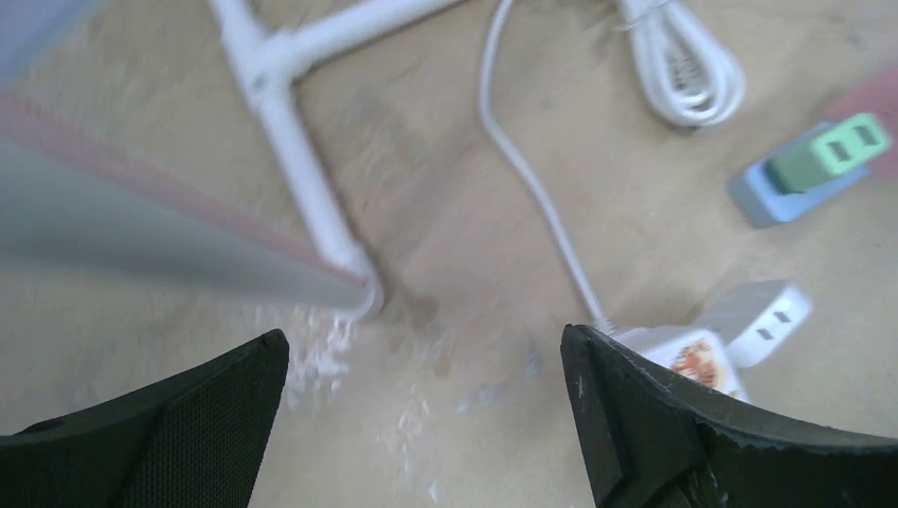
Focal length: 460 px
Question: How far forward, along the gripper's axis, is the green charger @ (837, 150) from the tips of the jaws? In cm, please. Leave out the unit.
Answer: 13.2

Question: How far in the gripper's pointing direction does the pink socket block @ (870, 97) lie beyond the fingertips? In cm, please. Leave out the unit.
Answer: 22.5

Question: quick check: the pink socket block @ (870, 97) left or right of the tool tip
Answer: right

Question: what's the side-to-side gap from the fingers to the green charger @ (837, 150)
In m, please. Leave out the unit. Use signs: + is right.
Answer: 0.222

